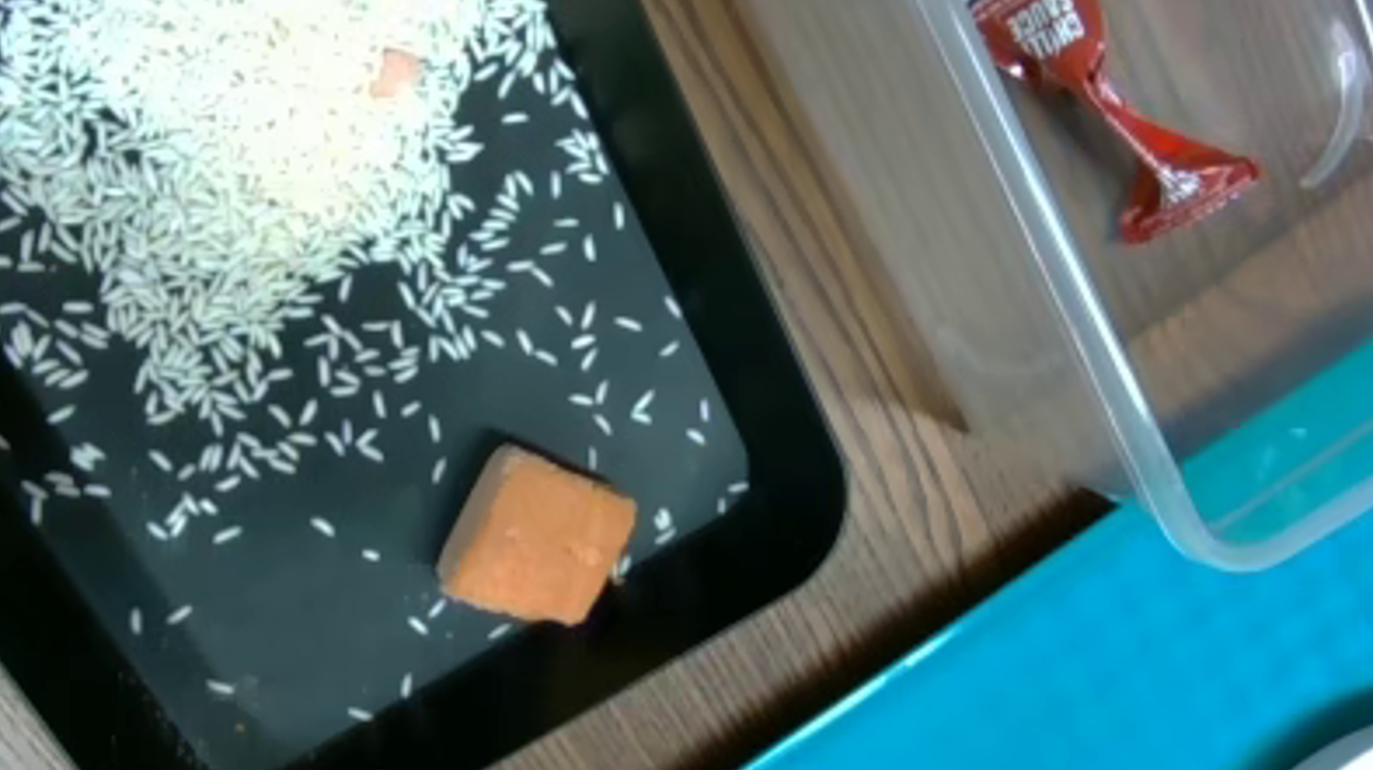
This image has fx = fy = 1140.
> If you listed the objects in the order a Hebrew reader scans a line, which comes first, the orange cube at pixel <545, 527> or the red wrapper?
the red wrapper
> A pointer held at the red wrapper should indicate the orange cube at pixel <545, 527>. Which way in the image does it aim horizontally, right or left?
left
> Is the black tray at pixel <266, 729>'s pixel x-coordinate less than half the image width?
yes
